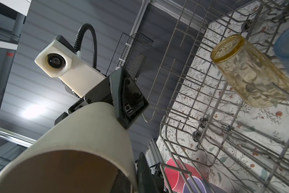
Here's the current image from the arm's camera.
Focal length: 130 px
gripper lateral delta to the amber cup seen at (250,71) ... Right: 0.208 m
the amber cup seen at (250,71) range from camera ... 0.228 m
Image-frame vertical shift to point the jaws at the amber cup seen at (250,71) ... Up
